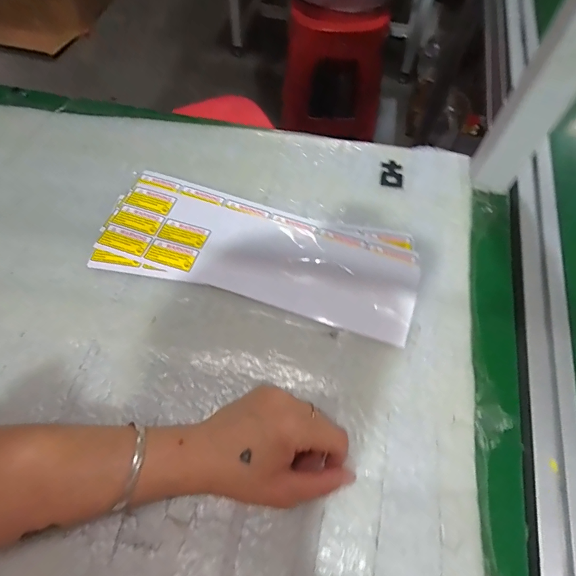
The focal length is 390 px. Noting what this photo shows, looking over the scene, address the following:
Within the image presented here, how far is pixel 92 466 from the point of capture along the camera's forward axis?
0.866 feet

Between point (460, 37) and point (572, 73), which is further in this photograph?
point (460, 37)

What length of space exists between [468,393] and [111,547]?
298 mm

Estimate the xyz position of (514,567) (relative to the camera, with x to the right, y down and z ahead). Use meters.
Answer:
(0.164, 0.203, 0.284)

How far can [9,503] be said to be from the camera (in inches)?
9.63

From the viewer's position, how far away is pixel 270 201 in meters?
0.424

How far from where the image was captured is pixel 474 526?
0.933 feet

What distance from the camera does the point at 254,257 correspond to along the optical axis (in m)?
0.376

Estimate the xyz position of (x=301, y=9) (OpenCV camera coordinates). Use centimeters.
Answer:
(4.0, -80.3, 112.5)

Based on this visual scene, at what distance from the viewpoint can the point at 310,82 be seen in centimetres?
129.5

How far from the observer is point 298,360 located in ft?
1.123

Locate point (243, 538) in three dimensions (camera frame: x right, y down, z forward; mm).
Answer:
(-32, 180, 281)

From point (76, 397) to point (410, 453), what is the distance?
27.5cm

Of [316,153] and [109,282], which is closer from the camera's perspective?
[109,282]

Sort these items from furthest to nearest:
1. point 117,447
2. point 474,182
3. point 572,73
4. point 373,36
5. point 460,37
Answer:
point 373,36, point 460,37, point 474,182, point 572,73, point 117,447

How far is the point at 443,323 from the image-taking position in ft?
1.183

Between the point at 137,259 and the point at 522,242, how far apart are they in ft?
1.298

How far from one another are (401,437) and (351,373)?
0.064 m

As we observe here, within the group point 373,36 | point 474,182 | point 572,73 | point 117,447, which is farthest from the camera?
point 373,36

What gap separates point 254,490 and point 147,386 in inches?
5.02

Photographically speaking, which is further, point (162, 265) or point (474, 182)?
point (474, 182)

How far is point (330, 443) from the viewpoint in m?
0.273

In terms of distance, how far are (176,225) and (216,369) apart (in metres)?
0.159
